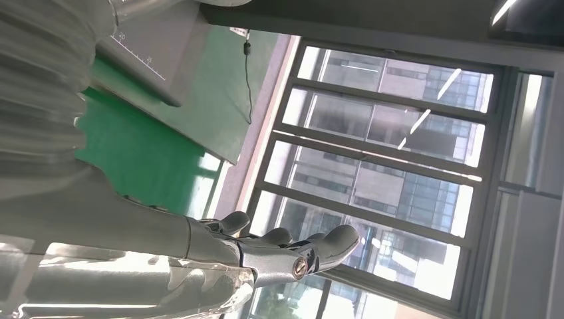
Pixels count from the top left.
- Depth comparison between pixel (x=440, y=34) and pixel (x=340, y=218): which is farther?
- pixel (x=340, y=218)
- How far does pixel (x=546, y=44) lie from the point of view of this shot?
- 32.6 cm
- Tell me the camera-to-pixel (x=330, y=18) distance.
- 39.4 cm
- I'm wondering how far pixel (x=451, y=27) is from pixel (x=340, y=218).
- 262.9 cm
